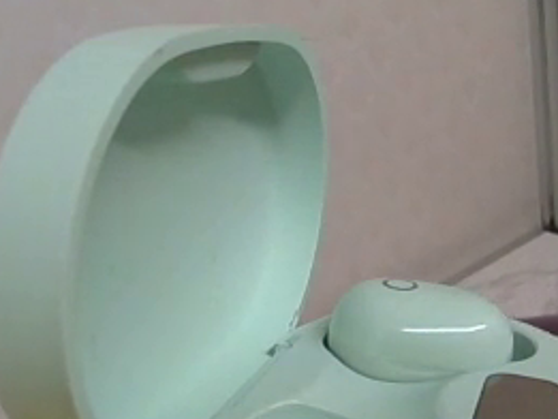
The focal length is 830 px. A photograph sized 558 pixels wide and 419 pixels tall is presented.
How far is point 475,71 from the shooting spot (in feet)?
2.974

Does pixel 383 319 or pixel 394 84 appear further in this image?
pixel 394 84

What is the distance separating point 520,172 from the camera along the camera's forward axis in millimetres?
994

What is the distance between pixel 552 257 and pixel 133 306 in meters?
0.901

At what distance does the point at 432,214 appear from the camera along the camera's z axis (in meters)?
0.923

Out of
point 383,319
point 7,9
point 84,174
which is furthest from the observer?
point 7,9

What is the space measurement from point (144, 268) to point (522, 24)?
3.028 ft

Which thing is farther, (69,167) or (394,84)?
(394,84)

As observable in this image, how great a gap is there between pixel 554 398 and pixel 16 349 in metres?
0.052

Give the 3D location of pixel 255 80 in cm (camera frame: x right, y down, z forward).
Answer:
(-0.2, -1.5, 9.8)

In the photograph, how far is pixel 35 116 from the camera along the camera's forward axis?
6.4cm

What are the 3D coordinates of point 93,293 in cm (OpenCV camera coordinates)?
(-1.6, 0.8, 7.7)

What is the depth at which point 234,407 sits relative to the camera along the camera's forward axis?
0.272 ft

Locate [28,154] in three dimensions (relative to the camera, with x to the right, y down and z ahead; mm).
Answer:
(-18, -4, 62)

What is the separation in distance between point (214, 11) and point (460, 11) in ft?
0.975

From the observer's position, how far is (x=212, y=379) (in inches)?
3.58

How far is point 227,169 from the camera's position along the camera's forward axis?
99 mm

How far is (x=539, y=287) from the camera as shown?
0.867m

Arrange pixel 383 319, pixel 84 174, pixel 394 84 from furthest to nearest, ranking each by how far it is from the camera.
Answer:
pixel 394 84
pixel 383 319
pixel 84 174

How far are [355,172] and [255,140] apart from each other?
74.3 cm

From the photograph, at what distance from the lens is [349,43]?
0.798 metres

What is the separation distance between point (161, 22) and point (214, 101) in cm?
61.3

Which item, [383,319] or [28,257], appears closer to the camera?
[28,257]
